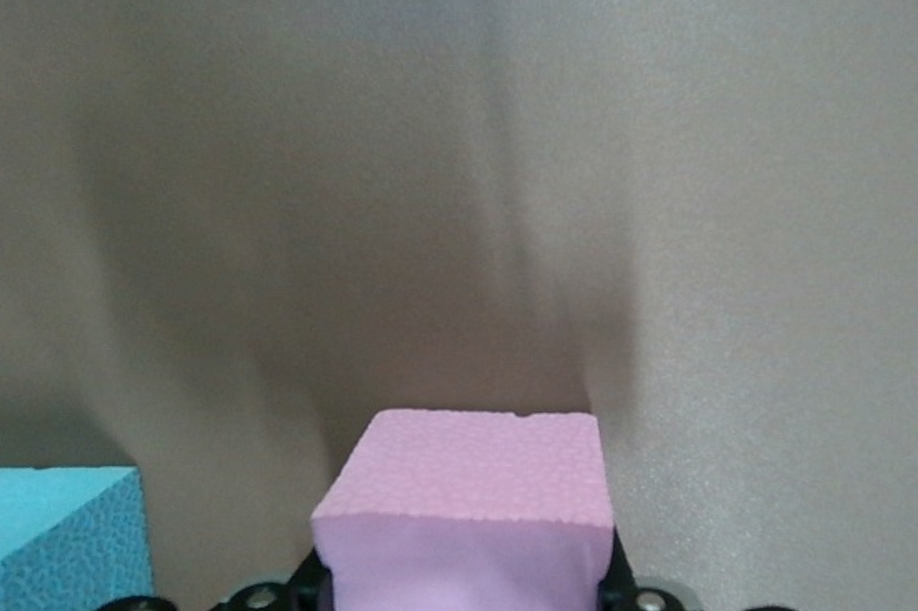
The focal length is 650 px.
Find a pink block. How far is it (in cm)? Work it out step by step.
Position in the image: (462, 528)
Endpoints: (324, 561), (608, 561)
Size in the image = 608 − 324 = 284 px
Physical size ≈ 5.4 cm
Depth = focal length × physical size / size in the image = 650 × 5.4 / 284 = 12.4 cm
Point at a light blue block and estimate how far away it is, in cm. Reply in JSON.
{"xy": [62, 530], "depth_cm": 15.7}
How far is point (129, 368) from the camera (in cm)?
18.2
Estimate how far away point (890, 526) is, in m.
0.182
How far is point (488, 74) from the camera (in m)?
0.165
